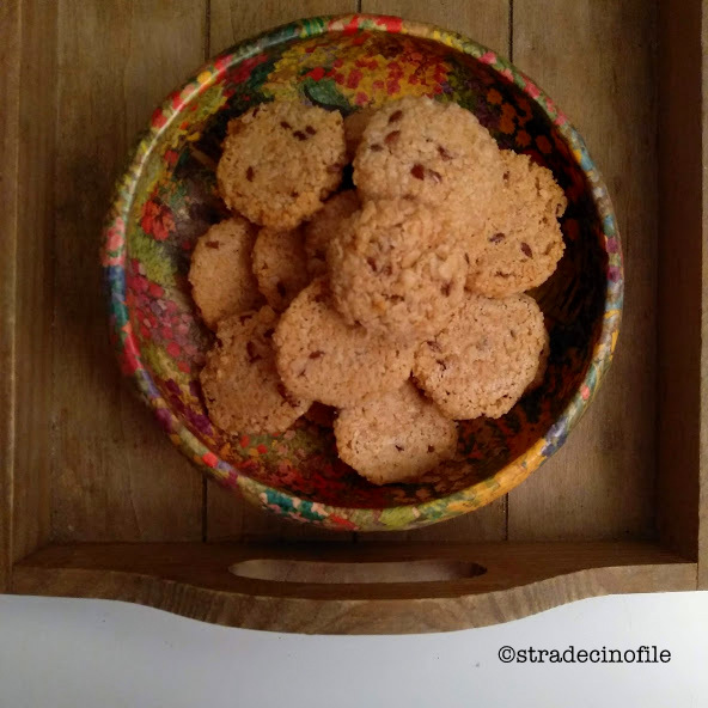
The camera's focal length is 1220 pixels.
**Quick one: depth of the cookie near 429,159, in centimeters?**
46.0

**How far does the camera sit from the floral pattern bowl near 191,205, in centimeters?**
51.5

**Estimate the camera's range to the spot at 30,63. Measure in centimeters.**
51.3

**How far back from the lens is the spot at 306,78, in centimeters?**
51.6

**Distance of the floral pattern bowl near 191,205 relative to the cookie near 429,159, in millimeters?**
111

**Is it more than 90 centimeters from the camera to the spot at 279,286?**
No

